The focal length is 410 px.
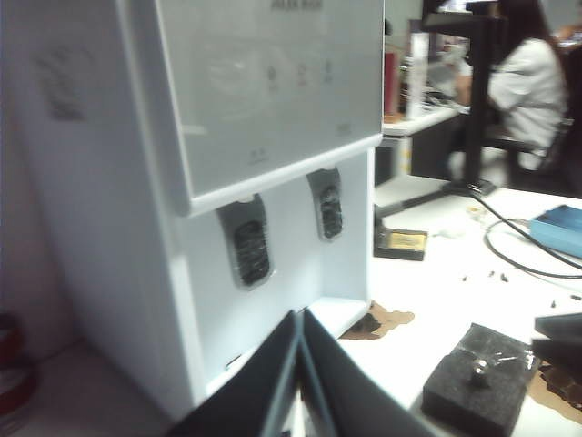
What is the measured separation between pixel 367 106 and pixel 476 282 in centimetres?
29.4

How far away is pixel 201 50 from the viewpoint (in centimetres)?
25.6

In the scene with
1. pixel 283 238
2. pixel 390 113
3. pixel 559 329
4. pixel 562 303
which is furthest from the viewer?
pixel 390 113

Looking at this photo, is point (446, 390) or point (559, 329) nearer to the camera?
point (559, 329)

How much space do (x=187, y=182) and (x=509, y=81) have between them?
5.305 feet

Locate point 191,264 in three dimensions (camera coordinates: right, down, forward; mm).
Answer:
(-87, 36, 332)

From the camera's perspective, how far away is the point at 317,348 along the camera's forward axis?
3.25 inches

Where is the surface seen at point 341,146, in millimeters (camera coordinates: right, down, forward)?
(38, -67, 374)

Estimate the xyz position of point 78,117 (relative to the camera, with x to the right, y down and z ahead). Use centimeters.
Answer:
(-15.6, -7.2, 29.4)

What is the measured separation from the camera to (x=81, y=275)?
0.428 m

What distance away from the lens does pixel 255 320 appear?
41.9 centimetres

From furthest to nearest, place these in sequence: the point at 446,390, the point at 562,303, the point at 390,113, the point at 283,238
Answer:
the point at 390,113 > the point at 562,303 > the point at 283,238 > the point at 446,390

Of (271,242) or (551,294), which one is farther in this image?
(551,294)

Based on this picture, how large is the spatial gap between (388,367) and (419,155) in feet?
4.027

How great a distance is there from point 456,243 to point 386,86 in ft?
3.150

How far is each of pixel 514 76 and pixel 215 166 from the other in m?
1.594

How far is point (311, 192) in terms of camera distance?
41.2cm

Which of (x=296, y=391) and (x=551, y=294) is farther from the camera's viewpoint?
(x=551, y=294)

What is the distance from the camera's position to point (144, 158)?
0.260 metres

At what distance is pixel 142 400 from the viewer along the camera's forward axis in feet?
1.396

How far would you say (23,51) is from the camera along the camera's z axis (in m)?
0.317

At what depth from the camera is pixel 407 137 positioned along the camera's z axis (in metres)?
1.371

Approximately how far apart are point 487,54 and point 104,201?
64.4 cm
